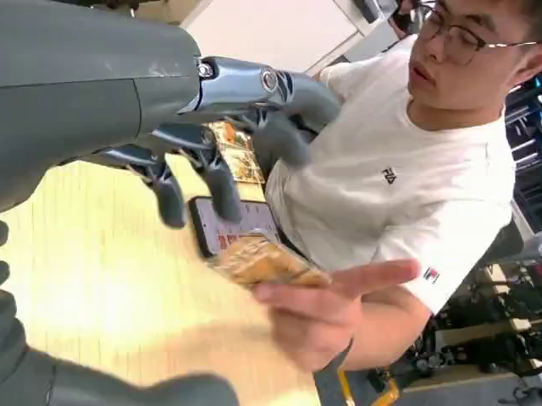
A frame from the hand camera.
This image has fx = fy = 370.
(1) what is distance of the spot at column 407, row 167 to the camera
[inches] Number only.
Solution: 21.1
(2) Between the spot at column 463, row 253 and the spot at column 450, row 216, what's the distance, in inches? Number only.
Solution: 1.9
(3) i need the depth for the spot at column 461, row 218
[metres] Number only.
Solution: 0.480
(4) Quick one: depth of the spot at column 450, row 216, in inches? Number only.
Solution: 18.9
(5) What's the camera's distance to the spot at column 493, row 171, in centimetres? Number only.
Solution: 50.0
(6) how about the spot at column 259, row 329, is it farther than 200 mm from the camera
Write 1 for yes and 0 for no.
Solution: 1
